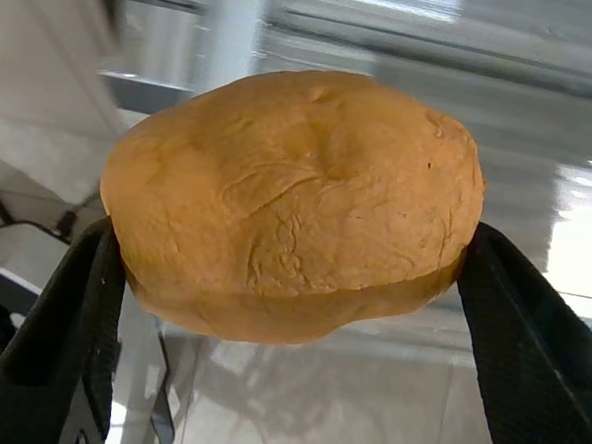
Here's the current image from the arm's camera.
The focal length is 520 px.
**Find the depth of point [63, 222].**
42.9 inches

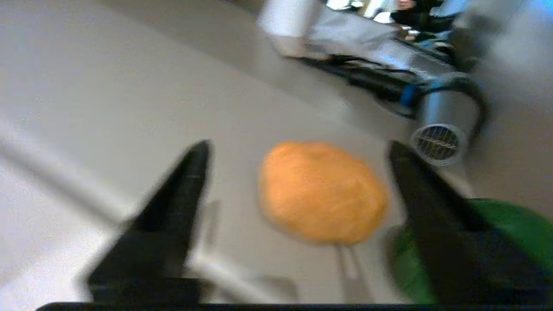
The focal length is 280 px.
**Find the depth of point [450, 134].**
12.4 inches

